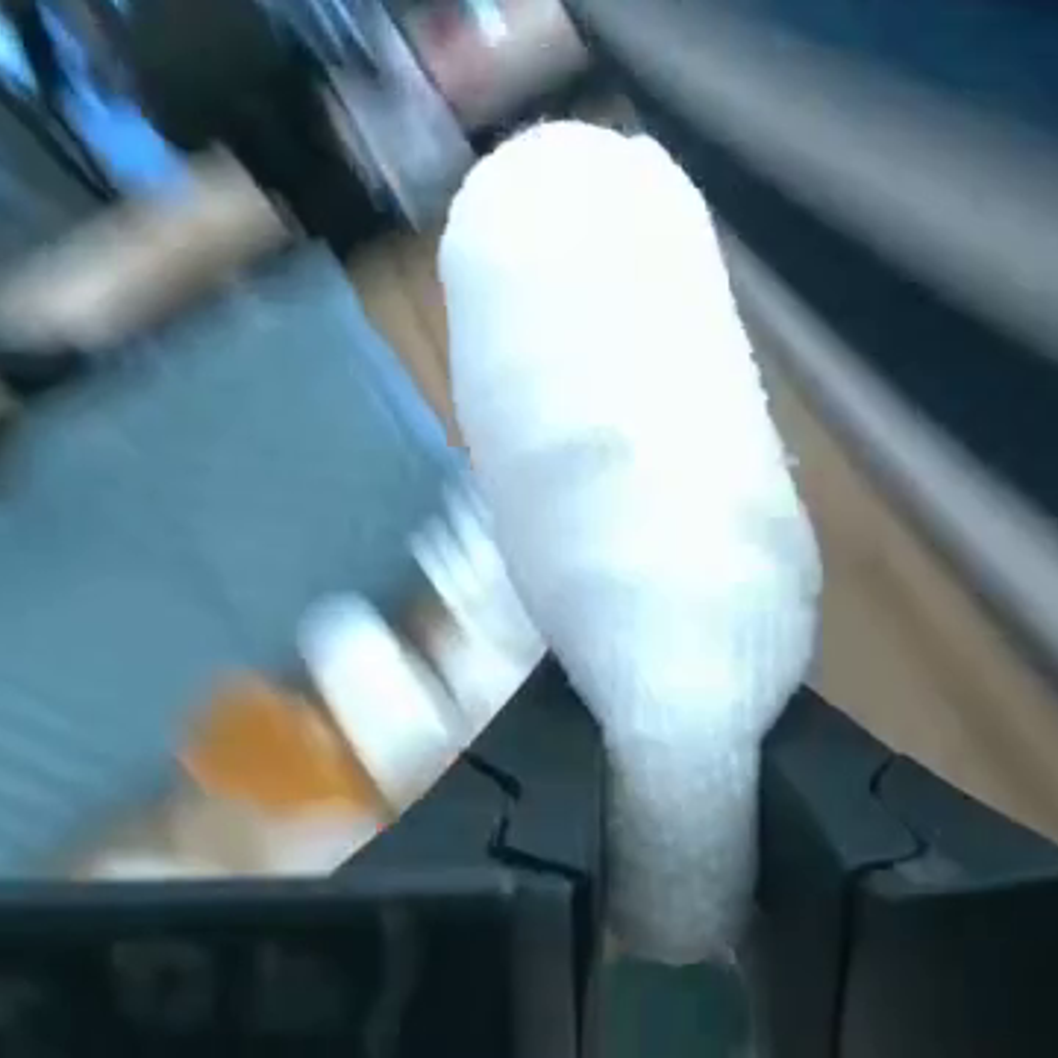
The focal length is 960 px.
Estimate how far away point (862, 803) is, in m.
0.07
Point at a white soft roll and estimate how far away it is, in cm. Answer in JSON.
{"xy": [633, 504], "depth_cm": 8.6}
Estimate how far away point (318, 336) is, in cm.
47.6
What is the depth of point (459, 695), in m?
0.37
